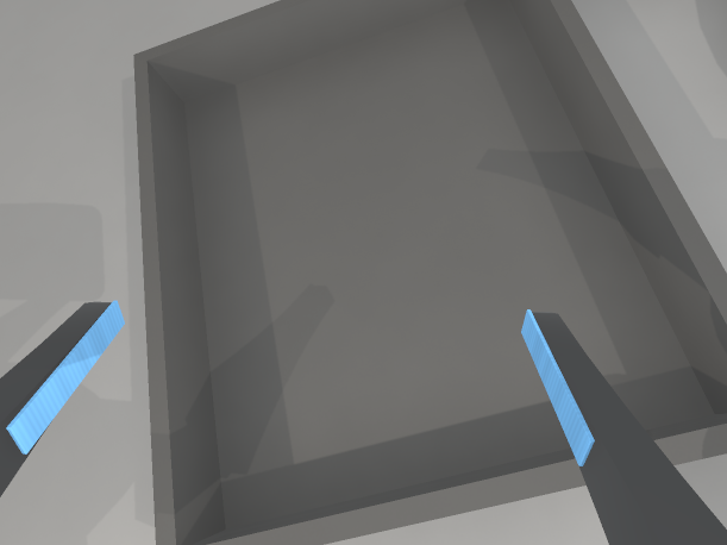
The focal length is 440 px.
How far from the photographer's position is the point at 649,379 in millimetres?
162

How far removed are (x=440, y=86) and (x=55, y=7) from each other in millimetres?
290

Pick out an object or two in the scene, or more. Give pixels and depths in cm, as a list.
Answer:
- tray [406,264]: 19.6 cm

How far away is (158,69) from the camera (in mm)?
232

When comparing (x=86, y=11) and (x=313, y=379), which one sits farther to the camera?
(x=86, y=11)

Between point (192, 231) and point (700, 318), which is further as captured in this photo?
point (192, 231)

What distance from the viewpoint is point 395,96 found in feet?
0.741

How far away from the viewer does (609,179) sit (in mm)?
180

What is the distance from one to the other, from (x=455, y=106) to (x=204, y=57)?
0.133 m

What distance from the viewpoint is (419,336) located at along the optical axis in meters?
0.185

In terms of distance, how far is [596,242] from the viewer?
18.2 centimetres

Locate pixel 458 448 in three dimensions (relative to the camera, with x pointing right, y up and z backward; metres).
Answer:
(0.036, -0.067, -0.169)

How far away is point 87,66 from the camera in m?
0.289

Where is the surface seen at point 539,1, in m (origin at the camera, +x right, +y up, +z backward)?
(0.079, 0.121, -0.196)

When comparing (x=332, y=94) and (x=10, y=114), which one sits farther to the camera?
(x=10, y=114)

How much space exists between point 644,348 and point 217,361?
0.176 metres

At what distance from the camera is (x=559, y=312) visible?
6.93 inches

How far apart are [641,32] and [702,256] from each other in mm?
133
